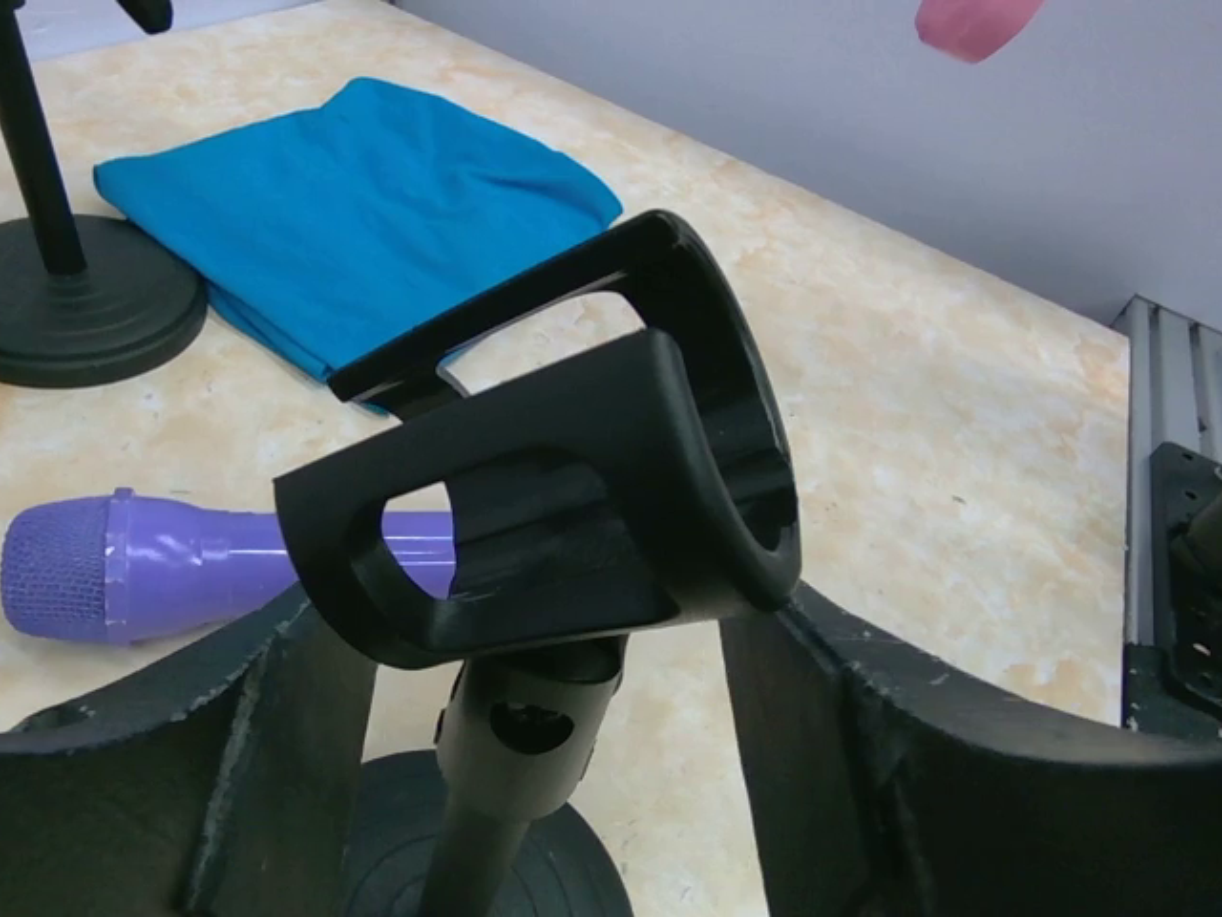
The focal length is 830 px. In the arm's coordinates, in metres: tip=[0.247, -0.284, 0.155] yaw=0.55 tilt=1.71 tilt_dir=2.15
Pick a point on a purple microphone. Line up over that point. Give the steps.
Purple microphone: at (128, 568)
Where the gripper would land: (462, 876)
Offset right in the picture ≈ -0.109 m
Offset up in the picture ≈ 0.059 m
Picture right, in the arm's axes = (cos(yaw), sin(yaw)) = (cos(0.55), sin(0.55)) = (0.853, 0.523)
Picture up, in the arm's axes = (-sin(yaw), cos(yaw)) = (-0.523, 0.853)
Move = offset right × picture right + offset up × picture up = -0.109 × (0.853, 0.523) + 0.059 × (-0.523, 0.853) = (-0.124, -0.007) m
New position = tip + move = (0.247, -0.284) + (-0.124, -0.007) = (0.123, -0.291) m
Length of the move = √((-0.124)² + (-0.007)²) = 0.124 m
Lined up to begin with (within 0.02 m)? 0.124 ≥ 0.02, so no
